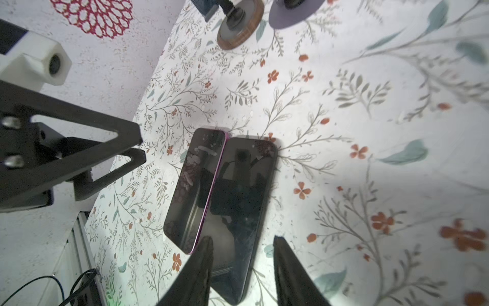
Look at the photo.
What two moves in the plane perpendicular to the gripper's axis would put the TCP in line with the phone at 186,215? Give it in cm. left by 7.1 cm, down by 8.2 cm
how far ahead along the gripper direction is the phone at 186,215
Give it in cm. 9.8 cm
